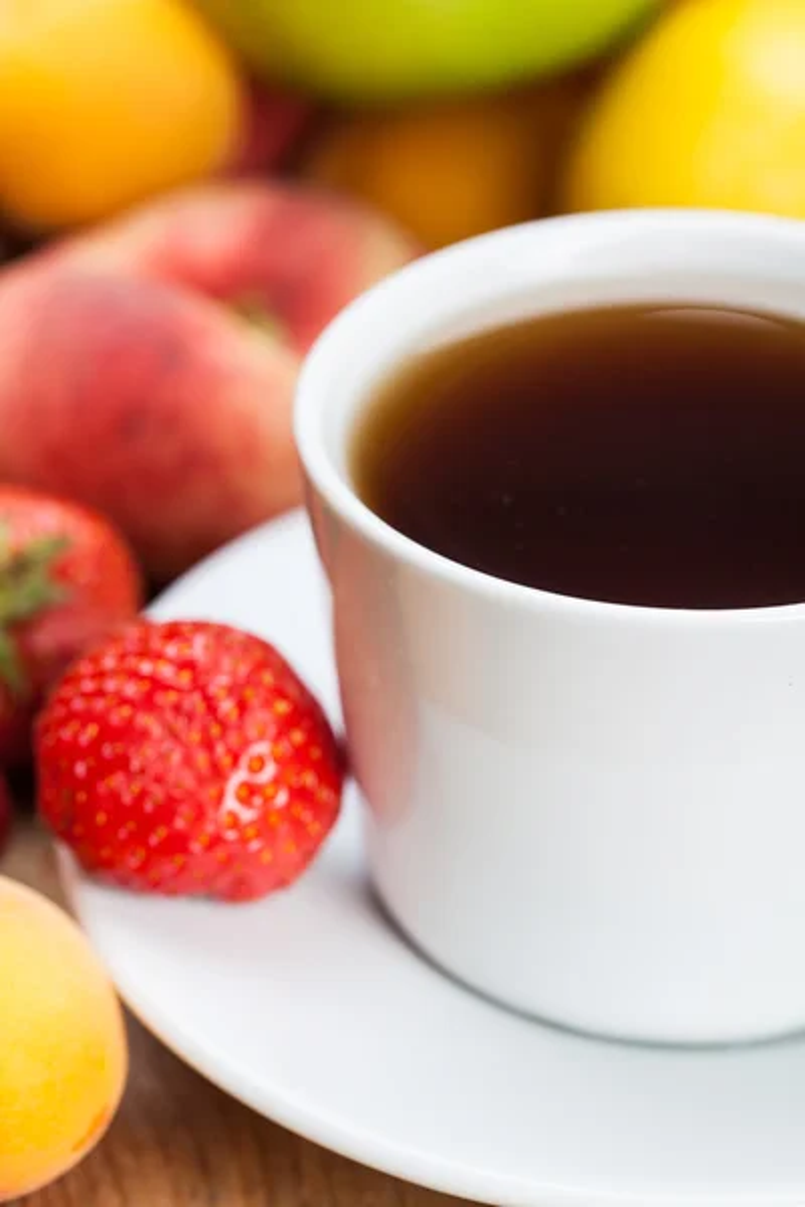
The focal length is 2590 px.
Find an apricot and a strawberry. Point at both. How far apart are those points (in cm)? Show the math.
Apricot: pixel (453, 159), depth ≈ 44.8 cm
Strawberry: pixel (190, 763), depth ≈ 33.8 cm
Offset across the image ≈ 10.4 cm
Depth offset = 44.8 - 33.8 = 11.0 cm
Total distance = sqrt(offset across the image^2 + depth offset^2) = sqrt(10.4^2 + 11.0^2) = 15.1 cm
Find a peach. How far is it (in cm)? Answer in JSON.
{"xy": [256, 250], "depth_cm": 45.4}
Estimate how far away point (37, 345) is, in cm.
42.5
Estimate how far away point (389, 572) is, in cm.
31.2
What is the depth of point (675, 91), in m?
0.41
